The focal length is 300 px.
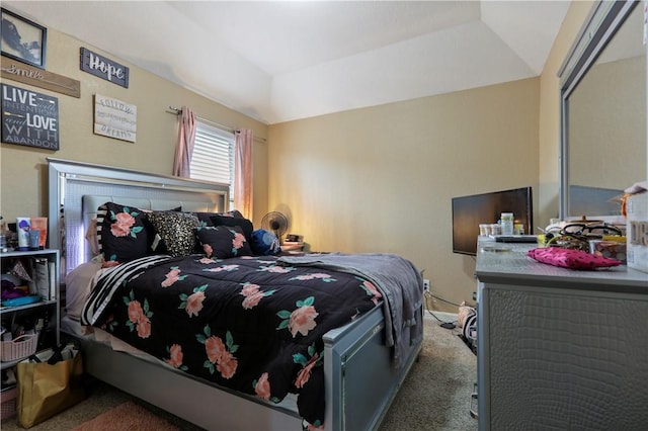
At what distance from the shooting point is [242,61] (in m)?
3.44

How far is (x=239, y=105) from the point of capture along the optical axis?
12.7 ft

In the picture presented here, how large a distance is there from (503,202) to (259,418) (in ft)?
8.32

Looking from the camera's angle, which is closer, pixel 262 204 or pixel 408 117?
pixel 408 117

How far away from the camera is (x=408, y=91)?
3490mm

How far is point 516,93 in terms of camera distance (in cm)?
304

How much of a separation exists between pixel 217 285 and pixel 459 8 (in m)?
2.95

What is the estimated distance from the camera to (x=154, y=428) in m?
1.60

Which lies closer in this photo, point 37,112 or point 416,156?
point 37,112

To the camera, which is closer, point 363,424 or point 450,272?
point 363,424

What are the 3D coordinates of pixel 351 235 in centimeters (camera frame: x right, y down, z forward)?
(36, 25, 390)

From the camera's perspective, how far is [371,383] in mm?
1411

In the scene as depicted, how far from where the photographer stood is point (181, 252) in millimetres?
2268

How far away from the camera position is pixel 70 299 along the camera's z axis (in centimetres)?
205

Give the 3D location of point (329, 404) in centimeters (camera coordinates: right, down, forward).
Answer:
(2, 67, 108)

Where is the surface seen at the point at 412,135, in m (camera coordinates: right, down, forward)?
(1.04, -0.95, 3.56)

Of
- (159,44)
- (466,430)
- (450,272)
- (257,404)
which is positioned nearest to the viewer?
(257,404)

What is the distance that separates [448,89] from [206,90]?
2684 millimetres

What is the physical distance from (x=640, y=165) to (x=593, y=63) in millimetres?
800

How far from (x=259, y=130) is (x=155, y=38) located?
5.94 feet

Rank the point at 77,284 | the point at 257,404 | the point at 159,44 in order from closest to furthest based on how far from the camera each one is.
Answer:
1. the point at 257,404
2. the point at 77,284
3. the point at 159,44

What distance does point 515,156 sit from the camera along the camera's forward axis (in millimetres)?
3053

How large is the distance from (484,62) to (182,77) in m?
3.04
